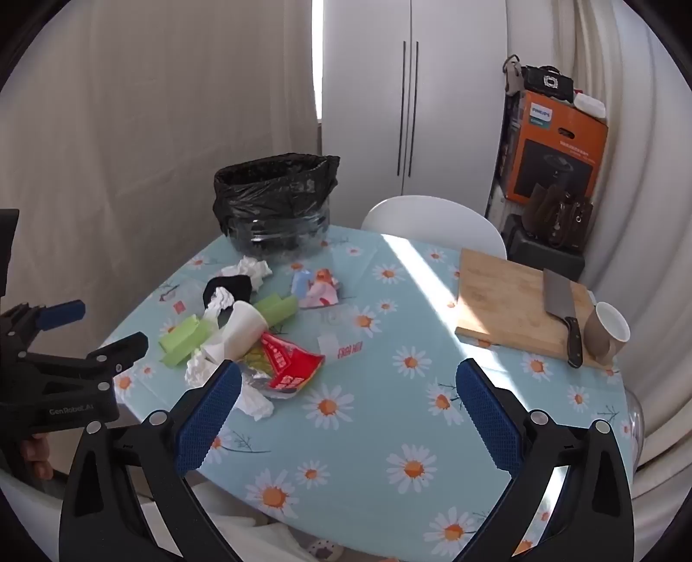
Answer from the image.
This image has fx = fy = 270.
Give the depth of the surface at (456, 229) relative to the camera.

61.3 cm

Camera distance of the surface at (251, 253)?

50.9 cm

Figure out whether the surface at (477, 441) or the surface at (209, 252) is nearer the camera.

the surface at (477, 441)

